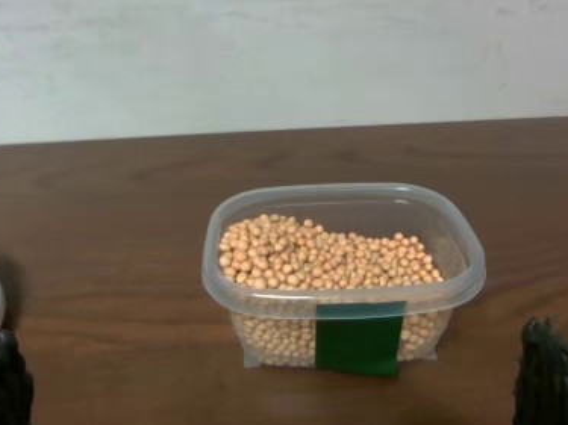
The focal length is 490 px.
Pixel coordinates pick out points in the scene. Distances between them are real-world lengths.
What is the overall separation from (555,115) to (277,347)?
0.524 meters

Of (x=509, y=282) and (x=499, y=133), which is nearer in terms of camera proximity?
(x=509, y=282)

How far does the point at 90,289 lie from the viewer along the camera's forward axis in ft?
1.209

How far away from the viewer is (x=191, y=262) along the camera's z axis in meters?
0.393

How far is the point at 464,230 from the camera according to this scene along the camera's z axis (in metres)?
0.296

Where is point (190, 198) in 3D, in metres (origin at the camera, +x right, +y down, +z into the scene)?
(-0.092, -0.013, 0.478)

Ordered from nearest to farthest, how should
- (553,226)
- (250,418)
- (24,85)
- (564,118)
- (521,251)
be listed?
1. (250,418)
2. (521,251)
3. (553,226)
4. (24,85)
5. (564,118)

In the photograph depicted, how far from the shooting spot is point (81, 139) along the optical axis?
0.603 meters

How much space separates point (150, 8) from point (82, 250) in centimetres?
28.0

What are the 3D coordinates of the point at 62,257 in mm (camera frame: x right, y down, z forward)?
(-185, 38, 403)

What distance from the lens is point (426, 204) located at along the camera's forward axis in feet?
1.089

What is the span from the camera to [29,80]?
21.94 inches

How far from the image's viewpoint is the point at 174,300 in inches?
13.97

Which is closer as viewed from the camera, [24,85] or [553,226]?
[553,226]

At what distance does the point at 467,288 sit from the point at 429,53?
39.6 cm

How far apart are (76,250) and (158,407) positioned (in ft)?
0.613

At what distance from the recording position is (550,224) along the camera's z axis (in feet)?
1.368

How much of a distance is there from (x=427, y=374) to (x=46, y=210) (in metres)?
0.375

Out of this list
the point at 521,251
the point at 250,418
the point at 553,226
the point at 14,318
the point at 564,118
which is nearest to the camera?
the point at 250,418

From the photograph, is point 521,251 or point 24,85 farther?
point 24,85

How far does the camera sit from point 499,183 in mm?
478

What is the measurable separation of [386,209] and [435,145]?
0.247 m

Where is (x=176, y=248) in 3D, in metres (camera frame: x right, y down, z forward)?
(-0.090, 0.030, 0.408)
